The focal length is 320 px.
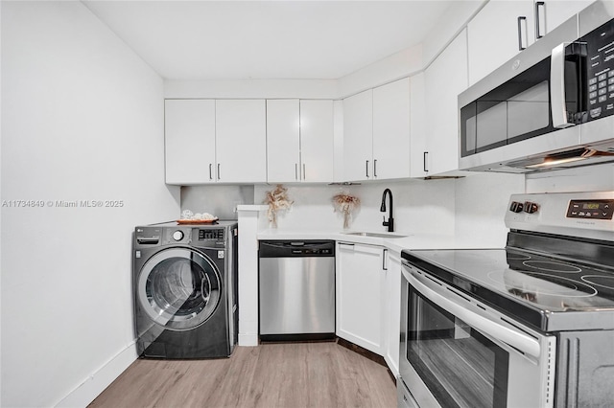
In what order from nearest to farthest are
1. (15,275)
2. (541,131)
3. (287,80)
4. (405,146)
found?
(541,131), (15,275), (405,146), (287,80)

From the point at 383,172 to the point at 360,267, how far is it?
0.80m

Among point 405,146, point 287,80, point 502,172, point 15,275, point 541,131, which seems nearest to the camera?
point 541,131

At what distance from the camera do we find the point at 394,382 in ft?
7.03

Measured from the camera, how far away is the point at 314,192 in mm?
3332

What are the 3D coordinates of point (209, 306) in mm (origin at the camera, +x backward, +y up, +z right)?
(-2500, -788, -751)

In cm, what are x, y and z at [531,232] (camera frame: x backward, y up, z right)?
(-150, -13, 104)

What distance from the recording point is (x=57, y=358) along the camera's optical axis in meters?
1.67

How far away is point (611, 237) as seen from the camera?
1.11m

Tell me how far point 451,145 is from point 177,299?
228 cm

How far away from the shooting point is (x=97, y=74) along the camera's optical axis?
2.02m

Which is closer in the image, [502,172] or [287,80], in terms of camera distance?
[502,172]

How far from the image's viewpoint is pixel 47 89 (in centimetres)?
162

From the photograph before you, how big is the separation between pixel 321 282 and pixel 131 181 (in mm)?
1662

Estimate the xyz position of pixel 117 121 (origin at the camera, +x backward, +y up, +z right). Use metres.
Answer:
(-2.24, 0.57, -1.31)

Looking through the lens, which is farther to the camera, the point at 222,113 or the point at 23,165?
the point at 222,113

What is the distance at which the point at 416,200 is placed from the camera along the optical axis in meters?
2.88

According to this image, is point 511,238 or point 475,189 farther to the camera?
point 475,189

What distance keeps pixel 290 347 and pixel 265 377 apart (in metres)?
0.47

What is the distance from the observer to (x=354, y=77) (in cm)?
284

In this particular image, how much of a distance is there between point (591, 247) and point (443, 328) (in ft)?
2.04

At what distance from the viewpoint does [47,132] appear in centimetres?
162

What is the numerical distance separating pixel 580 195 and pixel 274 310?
7.08 ft
